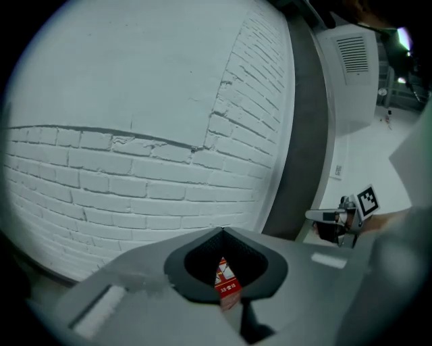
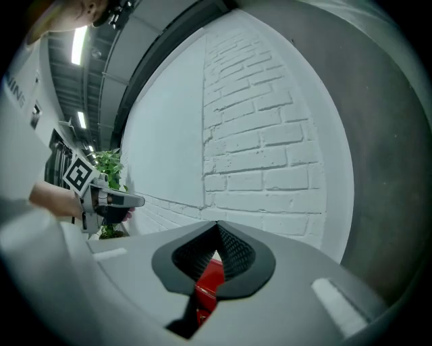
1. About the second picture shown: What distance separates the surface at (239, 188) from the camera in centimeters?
About 29.2 centimeters.
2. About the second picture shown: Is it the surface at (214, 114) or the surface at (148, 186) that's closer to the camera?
The surface at (214, 114).
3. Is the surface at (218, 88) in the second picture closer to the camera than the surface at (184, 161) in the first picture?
No.
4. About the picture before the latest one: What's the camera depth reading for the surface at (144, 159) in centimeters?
About 25.2 centimeters.
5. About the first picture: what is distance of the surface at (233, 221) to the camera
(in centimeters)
About 47.2 centimeters.
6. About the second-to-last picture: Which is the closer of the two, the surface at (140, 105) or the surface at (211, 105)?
The surface at (140, 105).
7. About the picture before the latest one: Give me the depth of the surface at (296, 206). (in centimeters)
About 44.3 centimeters.
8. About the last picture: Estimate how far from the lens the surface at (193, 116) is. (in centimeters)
About 43.3 centimeters.
